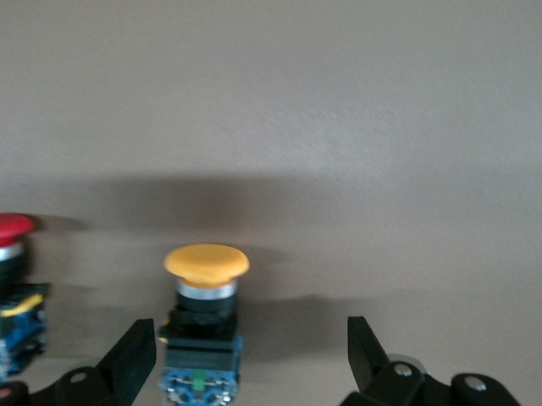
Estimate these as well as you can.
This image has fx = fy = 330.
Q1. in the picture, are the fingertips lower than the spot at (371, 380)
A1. No.

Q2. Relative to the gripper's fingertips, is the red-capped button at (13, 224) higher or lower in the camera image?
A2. In the camera image, the red-capped button at (13, 224) appears higher than the gripper's fingertips.

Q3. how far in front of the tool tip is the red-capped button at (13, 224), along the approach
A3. Looking down the gripper's axis, the fingertips are behind the red-capped button at (13, 224) by 0.5 cm.

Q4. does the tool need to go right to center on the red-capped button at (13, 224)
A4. No

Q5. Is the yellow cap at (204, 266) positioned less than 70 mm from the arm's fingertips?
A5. Yes

